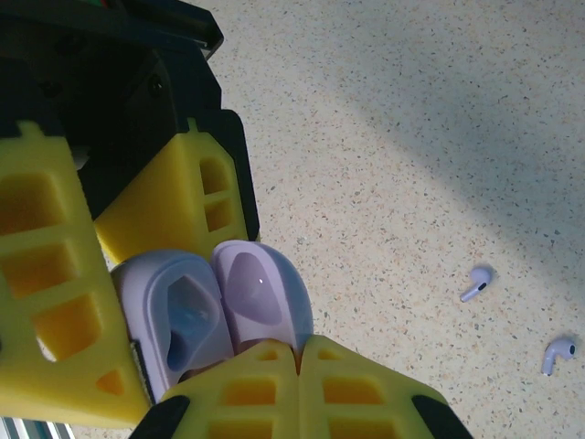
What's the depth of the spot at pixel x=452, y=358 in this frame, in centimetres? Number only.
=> 28.7
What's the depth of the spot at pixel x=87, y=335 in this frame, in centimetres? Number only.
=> 7.2
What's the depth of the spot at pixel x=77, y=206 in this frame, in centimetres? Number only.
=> 6.9
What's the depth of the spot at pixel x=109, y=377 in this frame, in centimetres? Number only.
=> 7.1
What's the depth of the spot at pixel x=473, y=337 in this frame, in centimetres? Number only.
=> 28.8
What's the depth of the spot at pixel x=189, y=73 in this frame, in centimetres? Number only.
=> 10.1
